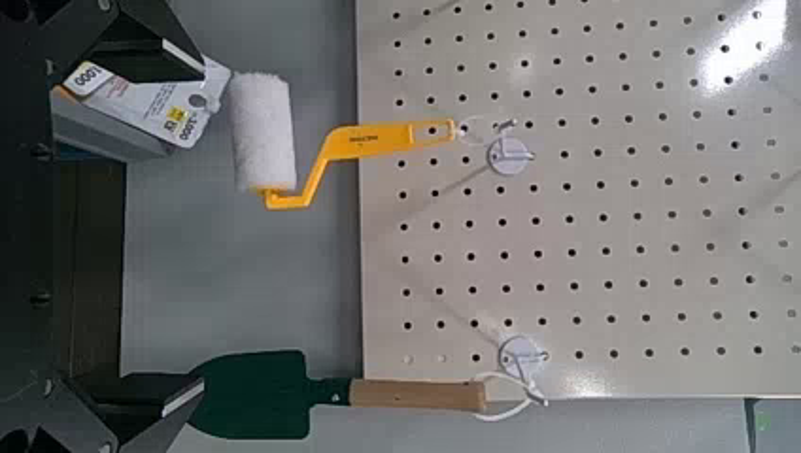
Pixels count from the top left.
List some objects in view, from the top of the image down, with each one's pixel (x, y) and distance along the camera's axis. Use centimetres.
- yellow paint roller: [259, 104]; 27.6 cm
- white package: [178, 114]; 26.7 cm
- white pegboard: [620, 195]; 35.3 cm

